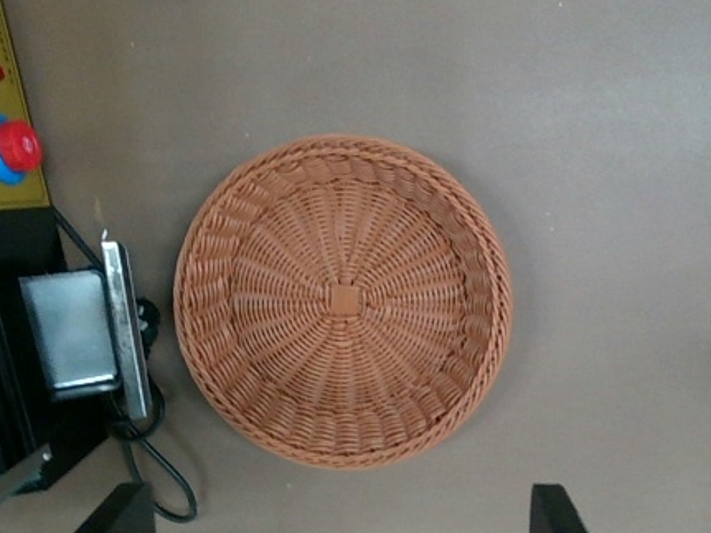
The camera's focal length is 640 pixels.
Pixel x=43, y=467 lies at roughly 51.9 centimeters from the camera.
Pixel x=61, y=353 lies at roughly 56.9 centimeters from the camera.
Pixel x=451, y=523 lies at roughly 62.8 centimeters from the camera.
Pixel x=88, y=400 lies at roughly 60.7 centimeters from the camera.
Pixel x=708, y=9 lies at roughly 54.4 centimeters from the camera.
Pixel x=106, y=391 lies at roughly 57.5 centimeters from the camera.
